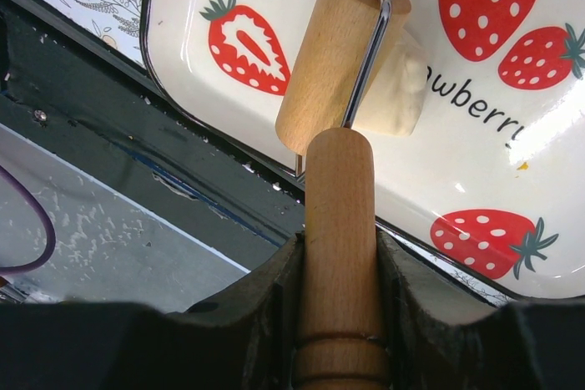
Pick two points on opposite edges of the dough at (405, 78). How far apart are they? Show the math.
Actual size ≈ 5.6 cm
Opposite edges: (379, 133), (421, 48)
Apparent size = sqrt((421 - 379)^2 + (133 - 48)^2) = 95 px
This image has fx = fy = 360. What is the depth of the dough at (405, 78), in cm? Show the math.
Distance from the camera = focal length * actual size / apparent size = 360 * 5.6 / 95 = 21.2 cm
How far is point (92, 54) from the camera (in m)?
0.25
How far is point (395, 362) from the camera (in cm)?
10.3
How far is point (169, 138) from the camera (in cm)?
28.3
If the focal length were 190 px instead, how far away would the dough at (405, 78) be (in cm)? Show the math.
Distance from the camera = focal length * actual size / apparent size = 190 * 5.6 / 95 = 11.2 cm
